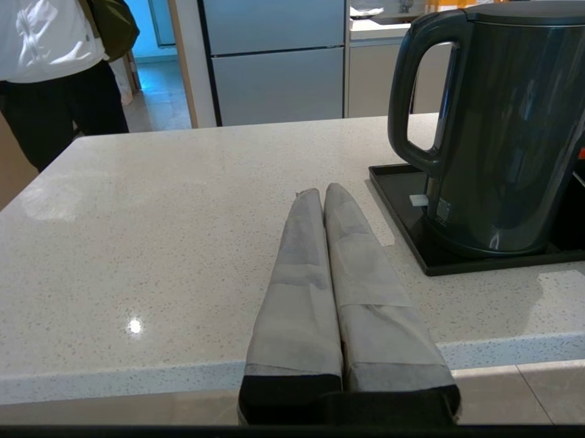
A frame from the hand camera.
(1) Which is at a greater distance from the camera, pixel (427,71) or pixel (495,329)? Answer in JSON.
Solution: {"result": "pixel (427,71)"}
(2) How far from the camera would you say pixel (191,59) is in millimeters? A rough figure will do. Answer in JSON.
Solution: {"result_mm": 1995}
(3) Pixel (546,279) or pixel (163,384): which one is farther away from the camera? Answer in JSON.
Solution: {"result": "pixel (546,279)"}
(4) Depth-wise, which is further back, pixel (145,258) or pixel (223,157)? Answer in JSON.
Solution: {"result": "pixel (223,157)"}
